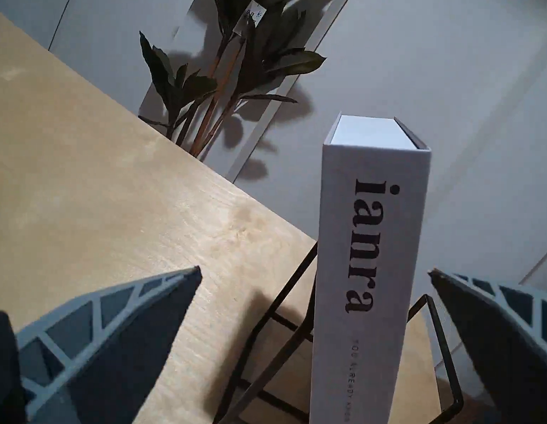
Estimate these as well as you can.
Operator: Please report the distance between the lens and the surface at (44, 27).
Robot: about 1.68 m
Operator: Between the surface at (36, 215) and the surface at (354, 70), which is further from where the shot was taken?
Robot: the surface at (354, 70)
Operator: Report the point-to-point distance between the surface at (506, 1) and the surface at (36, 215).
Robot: about 1.65 m
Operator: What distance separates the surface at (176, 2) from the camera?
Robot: about 1.52 m
